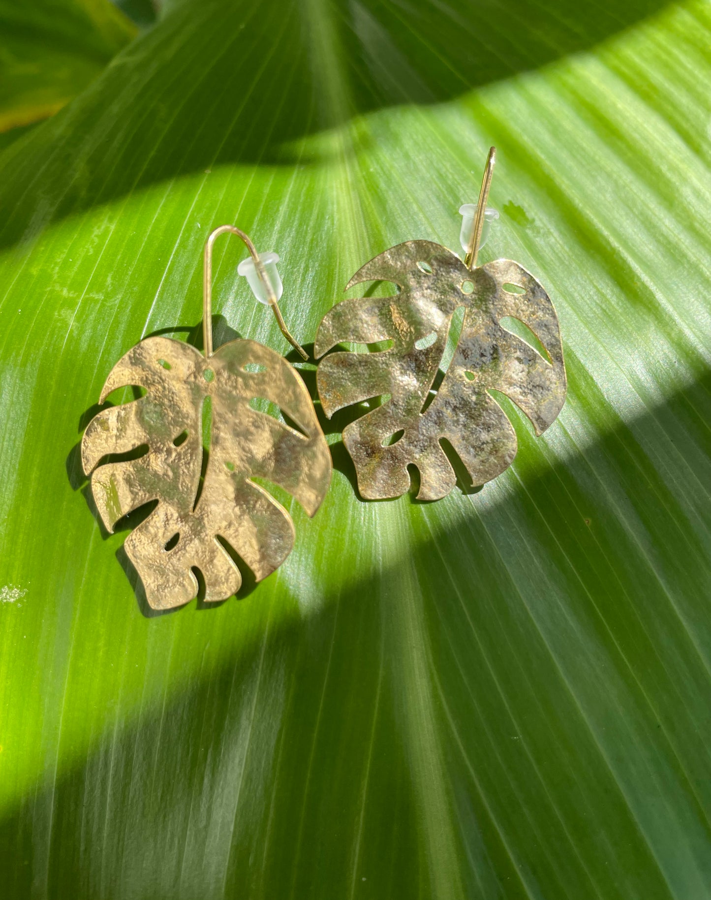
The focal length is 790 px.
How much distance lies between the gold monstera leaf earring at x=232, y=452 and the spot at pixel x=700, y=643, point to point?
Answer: 5.9 cm
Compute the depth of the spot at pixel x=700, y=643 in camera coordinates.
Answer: 9.2 cm
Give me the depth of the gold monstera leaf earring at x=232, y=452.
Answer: 9.5 cm
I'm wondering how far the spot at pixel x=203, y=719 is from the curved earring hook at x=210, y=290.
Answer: 5.1 cm
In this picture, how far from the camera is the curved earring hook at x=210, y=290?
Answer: 9.9 cm
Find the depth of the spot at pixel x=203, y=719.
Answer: 8.9 cm
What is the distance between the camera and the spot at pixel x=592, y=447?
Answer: 10.0 cm
